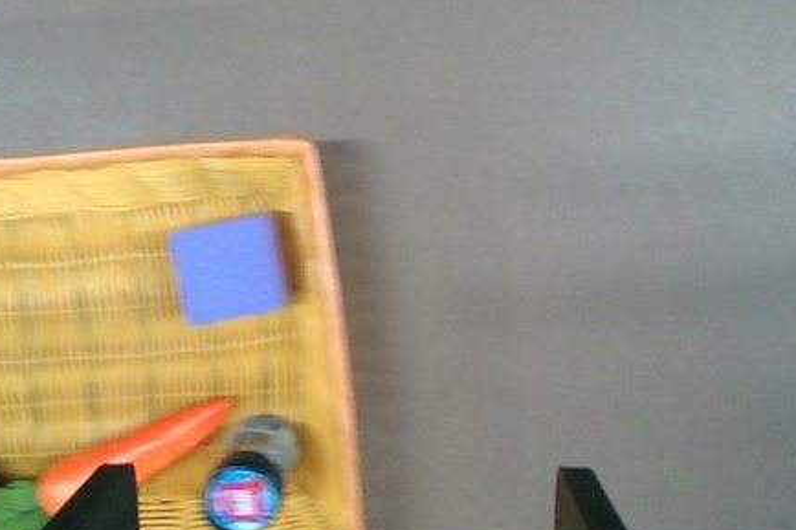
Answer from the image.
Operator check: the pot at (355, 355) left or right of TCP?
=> pot not visible
What forward distance along the tool axis separates the fingertips from the purple block (m)?
=> 0.274
Does the photo show a small bottle? (yes/no)
=> yes
